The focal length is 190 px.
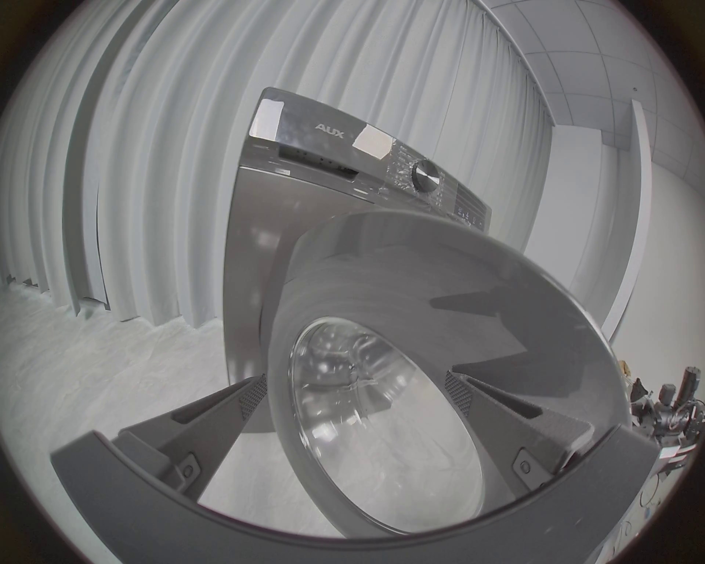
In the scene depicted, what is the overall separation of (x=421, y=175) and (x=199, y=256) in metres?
0.876

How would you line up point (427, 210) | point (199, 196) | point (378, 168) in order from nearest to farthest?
point (378, 168) < point (427, 210) < point (199, 196)

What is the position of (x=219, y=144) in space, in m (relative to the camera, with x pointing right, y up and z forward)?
(-0.514, 0.535, 0.545)

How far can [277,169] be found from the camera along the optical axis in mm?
233

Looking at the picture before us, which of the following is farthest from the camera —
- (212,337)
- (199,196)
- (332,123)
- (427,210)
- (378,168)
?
(212,337)

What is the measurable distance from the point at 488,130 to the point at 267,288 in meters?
1.688

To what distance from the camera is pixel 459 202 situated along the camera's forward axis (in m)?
0.380

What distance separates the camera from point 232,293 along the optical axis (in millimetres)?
283

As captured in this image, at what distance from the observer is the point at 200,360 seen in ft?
2.118

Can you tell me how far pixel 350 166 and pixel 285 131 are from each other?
106mm

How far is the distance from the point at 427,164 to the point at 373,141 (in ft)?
0.368

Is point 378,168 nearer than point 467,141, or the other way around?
point 378,168

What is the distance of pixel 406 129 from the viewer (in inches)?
30.10

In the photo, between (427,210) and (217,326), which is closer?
(427,210)

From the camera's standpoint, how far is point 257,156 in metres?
0.215

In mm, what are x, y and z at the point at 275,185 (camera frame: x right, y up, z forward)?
(-108, 137, 242)

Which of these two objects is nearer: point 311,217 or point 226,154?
point 311,217

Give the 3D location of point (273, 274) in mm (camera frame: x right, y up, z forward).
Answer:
(-126, 11, 295)

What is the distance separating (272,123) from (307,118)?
1.99 inches

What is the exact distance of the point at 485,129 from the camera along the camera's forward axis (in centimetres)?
92.2

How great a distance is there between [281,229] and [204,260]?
70.3 cm

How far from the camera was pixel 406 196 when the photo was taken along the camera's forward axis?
0.321m

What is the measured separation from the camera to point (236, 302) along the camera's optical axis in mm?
291
